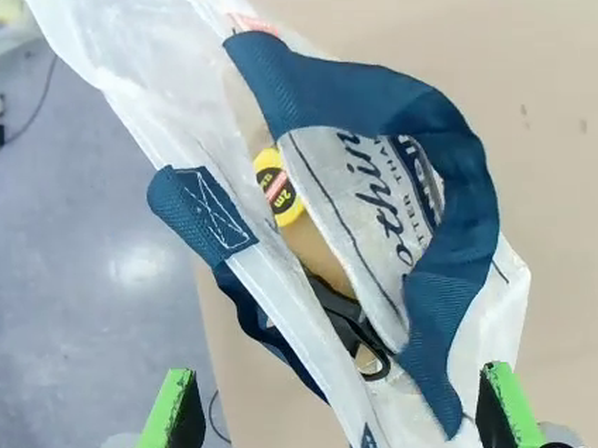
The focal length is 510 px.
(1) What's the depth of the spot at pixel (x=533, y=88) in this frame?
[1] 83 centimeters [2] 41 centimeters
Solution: [2] 41 centimeters
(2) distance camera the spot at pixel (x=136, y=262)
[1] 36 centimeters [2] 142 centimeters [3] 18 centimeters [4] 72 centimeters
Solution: [2] 142 centimeters
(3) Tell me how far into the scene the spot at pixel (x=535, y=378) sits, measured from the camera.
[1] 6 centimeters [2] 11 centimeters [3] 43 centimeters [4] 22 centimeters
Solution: [3] 43 centimeters
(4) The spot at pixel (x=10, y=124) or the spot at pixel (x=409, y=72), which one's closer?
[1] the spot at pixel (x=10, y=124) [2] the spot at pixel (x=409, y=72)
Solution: [2] the spot at pixel (x=409, y=72)
